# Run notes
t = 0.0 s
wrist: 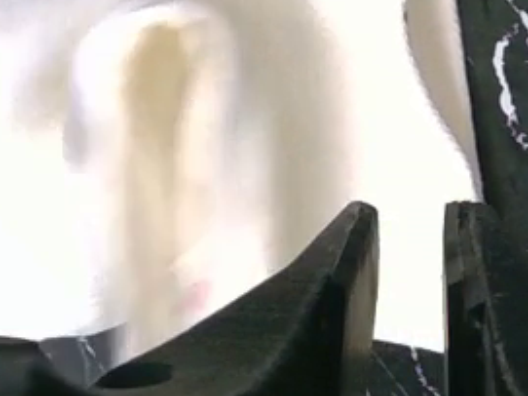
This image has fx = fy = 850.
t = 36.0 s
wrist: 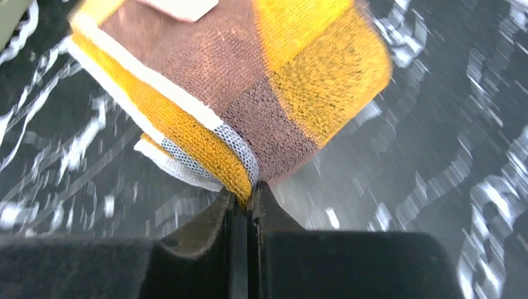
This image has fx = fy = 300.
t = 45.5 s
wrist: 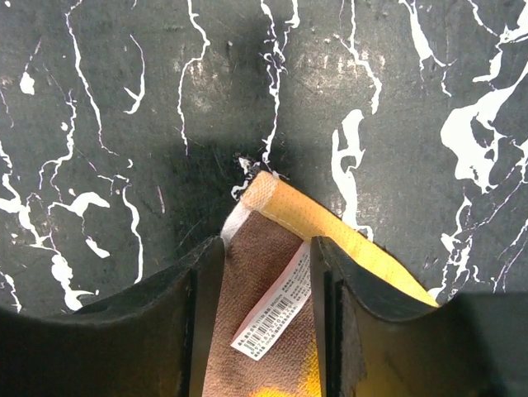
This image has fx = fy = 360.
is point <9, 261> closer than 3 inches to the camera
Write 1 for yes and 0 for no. 0
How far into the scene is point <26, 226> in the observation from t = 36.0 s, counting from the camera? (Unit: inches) around 6.8 inches
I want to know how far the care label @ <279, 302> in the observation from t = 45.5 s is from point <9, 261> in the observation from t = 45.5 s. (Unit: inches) around 4.6 inches
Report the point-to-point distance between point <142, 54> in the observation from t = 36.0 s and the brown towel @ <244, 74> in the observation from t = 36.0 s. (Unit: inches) around 2.2 inches
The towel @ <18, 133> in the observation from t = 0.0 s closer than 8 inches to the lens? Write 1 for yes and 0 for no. 0
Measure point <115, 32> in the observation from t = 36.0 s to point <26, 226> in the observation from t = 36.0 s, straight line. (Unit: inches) around 4.9 inches
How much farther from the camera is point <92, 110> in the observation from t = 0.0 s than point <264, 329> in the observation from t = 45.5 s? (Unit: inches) 6.6 inches
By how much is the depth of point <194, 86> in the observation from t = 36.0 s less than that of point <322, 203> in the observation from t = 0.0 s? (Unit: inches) 6.6 inches
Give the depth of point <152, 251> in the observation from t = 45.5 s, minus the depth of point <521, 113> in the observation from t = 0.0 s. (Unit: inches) -3.4 inches
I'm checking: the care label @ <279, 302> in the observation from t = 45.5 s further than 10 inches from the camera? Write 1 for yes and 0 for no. 0
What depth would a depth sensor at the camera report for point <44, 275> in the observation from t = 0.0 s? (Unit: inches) around 15.4 inches
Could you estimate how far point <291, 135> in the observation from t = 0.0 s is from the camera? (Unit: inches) around 11.4 inches
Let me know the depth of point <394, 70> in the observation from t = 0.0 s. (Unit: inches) around 9.9 inches
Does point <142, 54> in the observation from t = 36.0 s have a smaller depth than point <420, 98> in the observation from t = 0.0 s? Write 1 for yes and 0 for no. 1
